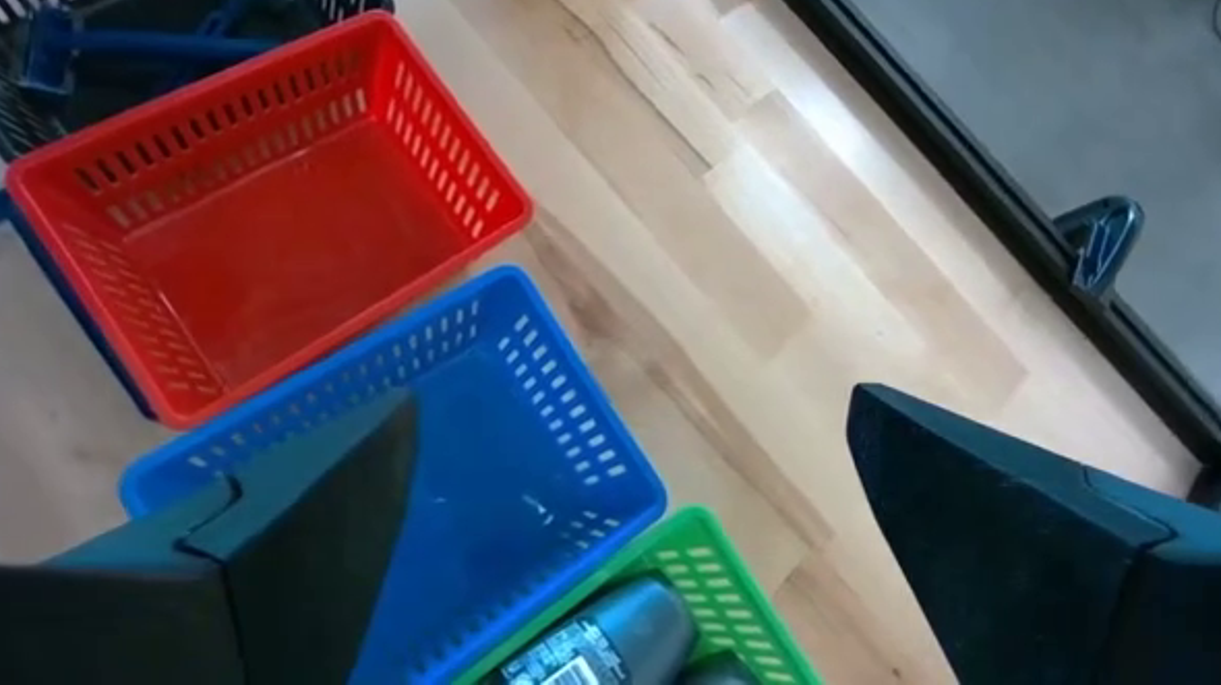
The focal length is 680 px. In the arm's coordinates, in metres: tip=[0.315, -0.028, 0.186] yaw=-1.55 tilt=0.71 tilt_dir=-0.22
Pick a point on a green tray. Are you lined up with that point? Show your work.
Green tray: at (683, 549)
Spot straight below the gripper: (522, 495)
Gap right in the image ≈ 0.065 m
Gap up in the image ≈ -0.022 m
Image right, in the arm's axes = (cos(yaw), sin(yaw)) = (cos(-1.55), sin(-1.55)) = (0.021, -1.000)
Image up, in the arm's axes = (-sin(yaw), cos(yaw)) = (1.000, 0.021)
Move = gap right × image right + gap up × image up = 0.065 × (0.021, -1.000) + (-0.022) × (1.000, 0.021) = (-0.021, -0.065) m
Goal = tip + move = (0.315, -0.028) + (-0.021, -0.065) = (0.294, -0.093) m
Length of the move = √((-0.021)² + (-0.065)²) = 0.068 m
Lined up (within 0.02 m)? 0.068 ≥ 0.02, so no
